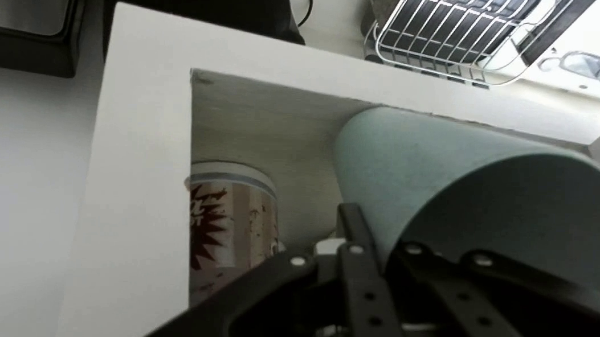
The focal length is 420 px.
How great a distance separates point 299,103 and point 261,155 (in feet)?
0.169

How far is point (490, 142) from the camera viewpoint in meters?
0.151

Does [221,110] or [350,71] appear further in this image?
[350,71]

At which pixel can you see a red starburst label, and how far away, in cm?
(203,233), 24.7 cm

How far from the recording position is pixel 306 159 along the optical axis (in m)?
0.286

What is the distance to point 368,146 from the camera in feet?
0.663

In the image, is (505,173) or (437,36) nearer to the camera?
(505,173)

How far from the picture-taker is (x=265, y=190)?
285 millimetres

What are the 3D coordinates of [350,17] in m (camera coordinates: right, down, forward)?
(0.094, -0.285, 0.808)

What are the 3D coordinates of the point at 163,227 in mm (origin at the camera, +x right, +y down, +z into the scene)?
(-51, 22, 153)

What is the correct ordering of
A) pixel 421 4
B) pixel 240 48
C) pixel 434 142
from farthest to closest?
pixel 421 4 → pixel 240 48 → pixel 434 142

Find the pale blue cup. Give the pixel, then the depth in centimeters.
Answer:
(408, 159), 16.6 centimeters

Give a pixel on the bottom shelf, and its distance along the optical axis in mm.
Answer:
(254, 99), 233 mm

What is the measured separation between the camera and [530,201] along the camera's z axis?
0.613 ft

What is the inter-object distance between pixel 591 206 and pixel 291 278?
0.131 m

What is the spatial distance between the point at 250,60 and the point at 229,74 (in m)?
0.019

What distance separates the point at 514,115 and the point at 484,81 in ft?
2.088

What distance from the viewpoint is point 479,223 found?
8.19 inches

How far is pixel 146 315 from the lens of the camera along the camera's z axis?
0.438 feet

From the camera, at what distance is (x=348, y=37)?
843mm
